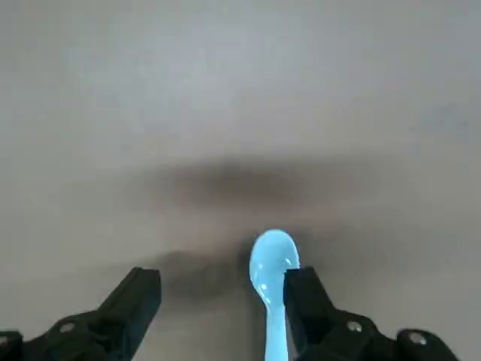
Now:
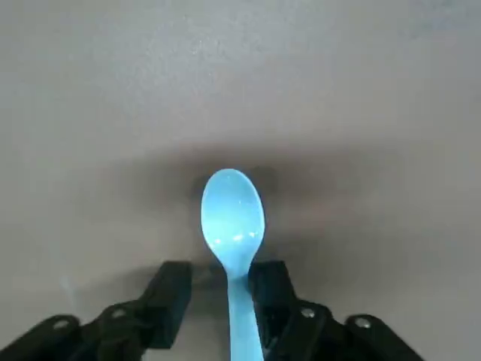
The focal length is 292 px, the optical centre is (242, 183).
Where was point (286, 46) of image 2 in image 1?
[325, 141]
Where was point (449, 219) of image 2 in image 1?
[445, 274]
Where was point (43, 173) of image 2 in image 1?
[128, 226]
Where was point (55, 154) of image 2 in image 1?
[139, 213]
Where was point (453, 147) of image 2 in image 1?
[449, 219]
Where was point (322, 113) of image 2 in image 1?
[349, 191]
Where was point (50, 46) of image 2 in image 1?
[146, 133]
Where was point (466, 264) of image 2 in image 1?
[459, 310]
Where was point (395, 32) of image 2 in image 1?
[407, 134]
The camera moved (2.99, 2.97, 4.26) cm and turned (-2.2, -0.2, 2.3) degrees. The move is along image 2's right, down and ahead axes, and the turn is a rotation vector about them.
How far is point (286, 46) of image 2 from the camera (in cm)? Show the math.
Same point in image 1: (325, 141)
Lens distortion: small
Corrected for the turn = (325, 141) rotated by (2.2, 0.2, -2.3) degrees = (325, 126)
Shift in y = 126 - 46 = 80 px
Pixels from centre = 126 - 183 = -57 px
Depth = (focal length * move down - pixels from centre * move ahead) / shift = (292 * 2.97 - (-57) * 4.26) / 80 = (867.24 - (-242.82)) / 80 = 1110.06 / 80 = 13.9 cm
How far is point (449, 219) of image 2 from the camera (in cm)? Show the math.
Same point in image 1: (445, 274)
Lens distortion: small
Corrected for the turn = (445, 274) rotated by (2.2, 0.2, -2.3) degrees = (448, 254)
Shift in y = 254 - 219 = 35 px
Pixels from centre = 254 - 183 = 71 px
Depth = (focal length * move down - pixels from centre * move ahead) / shift = (292 * 2.97 - 71 * 4.26) / 35 = (867.24 - 302.46) / 35 = 564.78 / 35 = 16.1 cm
